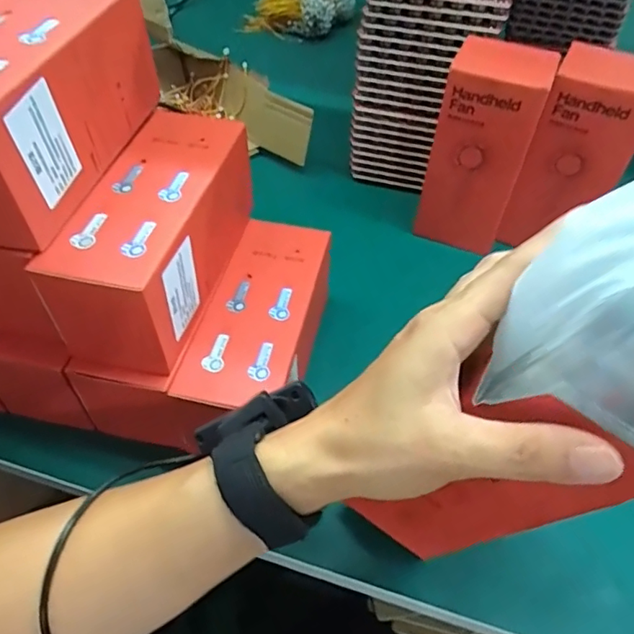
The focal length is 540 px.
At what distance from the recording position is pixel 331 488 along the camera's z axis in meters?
0.23

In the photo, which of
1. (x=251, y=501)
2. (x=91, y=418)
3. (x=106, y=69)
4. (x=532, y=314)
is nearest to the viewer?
(x=532, y=314)

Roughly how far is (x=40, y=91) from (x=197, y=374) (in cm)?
19.1

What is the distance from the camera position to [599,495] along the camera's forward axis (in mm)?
225

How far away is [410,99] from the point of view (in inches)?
22.24

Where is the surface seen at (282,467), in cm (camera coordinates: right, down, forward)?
(-1.5, 6.6, 23.5)

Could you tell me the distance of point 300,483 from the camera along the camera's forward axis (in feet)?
0.77

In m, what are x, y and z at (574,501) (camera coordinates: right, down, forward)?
(0.114, 0.081, 0.237)

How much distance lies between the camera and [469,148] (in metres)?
0.49

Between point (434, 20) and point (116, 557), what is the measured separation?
0.51 m

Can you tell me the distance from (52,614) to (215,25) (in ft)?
3.26

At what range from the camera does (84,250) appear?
0.32m

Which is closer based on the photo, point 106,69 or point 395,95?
point 106,69

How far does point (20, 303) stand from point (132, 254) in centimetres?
9.4

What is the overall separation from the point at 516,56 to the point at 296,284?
0.870ft

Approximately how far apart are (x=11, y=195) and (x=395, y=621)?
0.56 m

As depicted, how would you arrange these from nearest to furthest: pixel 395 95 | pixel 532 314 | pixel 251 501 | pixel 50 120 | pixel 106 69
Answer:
pixel 532 314 < pixel 251 501 < pixel 50 120 < pixel 106 69 < pixel 395 95

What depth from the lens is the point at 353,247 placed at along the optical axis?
2.004 feet

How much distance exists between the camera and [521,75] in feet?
1.43

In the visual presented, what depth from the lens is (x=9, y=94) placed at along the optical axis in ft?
0.89

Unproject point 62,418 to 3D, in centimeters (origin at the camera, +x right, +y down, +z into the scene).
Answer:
(-20.0, 7.9, 42.1)

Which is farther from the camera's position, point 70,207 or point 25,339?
point 25,339

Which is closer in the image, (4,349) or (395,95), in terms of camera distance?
(4,349)
